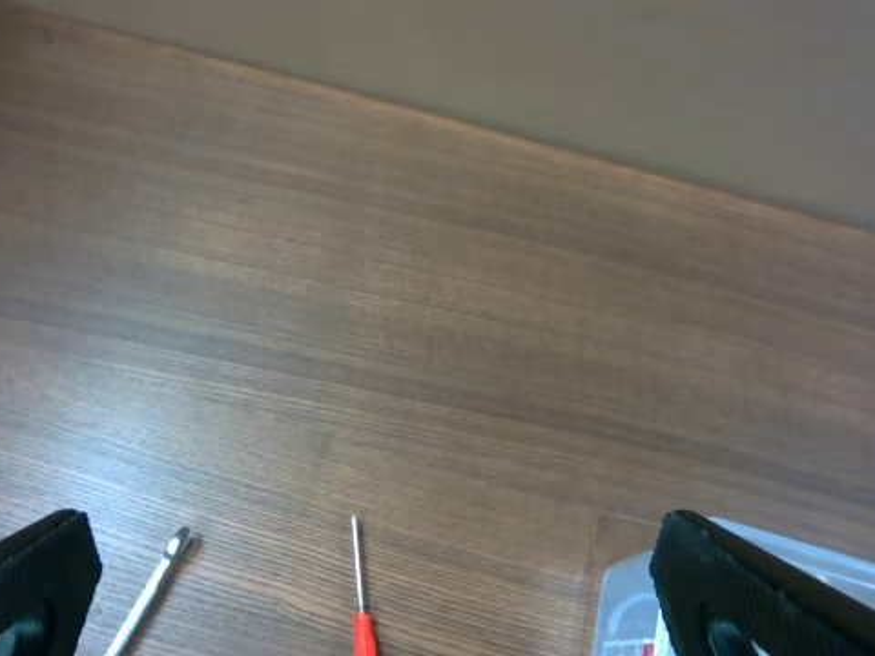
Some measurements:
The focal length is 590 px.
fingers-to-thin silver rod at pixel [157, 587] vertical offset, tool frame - Down: 18.5 cm.
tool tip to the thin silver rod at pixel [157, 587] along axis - 14.7 cm.
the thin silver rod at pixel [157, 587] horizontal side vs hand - Left.
